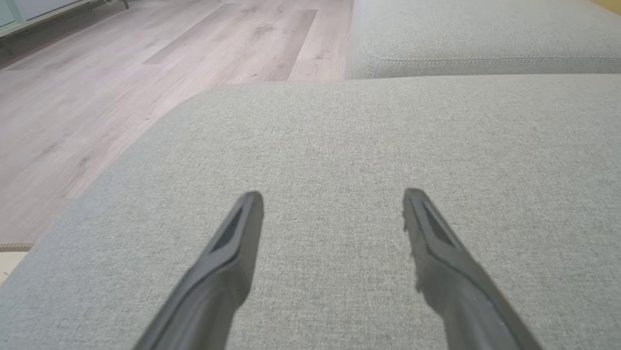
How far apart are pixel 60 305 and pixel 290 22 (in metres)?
2.07

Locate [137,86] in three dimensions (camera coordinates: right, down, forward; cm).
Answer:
(-70.0, -35.8, 146.7)

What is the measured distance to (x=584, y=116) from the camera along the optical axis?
0.30 metres

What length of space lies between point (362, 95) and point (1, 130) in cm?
142.2

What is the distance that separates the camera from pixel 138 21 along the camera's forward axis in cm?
238.2

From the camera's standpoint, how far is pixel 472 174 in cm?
25.4

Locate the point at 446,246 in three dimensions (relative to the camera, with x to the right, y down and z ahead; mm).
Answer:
(32, 17, 81)

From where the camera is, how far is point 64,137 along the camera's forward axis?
1.18 metres

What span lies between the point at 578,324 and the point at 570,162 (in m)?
0.13

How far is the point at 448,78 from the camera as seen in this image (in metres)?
0.42

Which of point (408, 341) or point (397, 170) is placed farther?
point (397, 170)

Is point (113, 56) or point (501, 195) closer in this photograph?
point (501, 195)

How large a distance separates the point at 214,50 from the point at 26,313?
1702 millimetres

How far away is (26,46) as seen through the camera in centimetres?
211.3

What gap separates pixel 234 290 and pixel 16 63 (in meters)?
2.40

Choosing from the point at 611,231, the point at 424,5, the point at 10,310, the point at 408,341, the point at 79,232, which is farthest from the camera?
the point at 424,5

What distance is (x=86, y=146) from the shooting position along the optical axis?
1120mm

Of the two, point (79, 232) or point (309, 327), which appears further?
point (79, 232)

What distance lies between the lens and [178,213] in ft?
0.88

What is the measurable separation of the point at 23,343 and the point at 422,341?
0.22 m

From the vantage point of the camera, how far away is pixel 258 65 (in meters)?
1.55

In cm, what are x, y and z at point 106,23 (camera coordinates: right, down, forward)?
(-135.8, -100.9, 240.2)

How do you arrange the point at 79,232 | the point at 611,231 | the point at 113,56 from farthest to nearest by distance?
1. the point at 113,56
2. the point at 79,232
3. the point at 611,231
